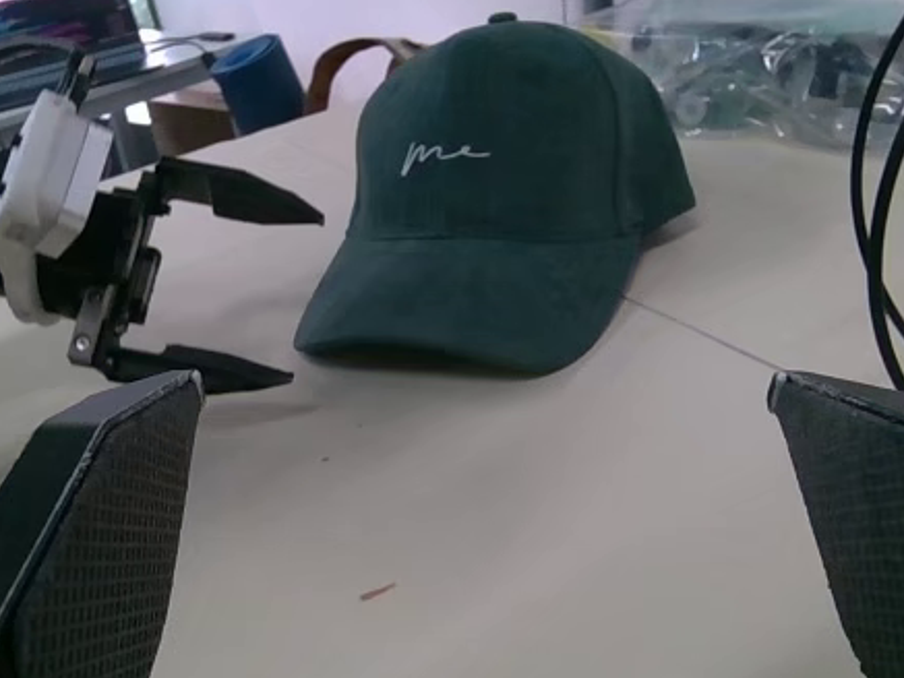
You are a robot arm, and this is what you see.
the cap - width: 16.2 centimeters
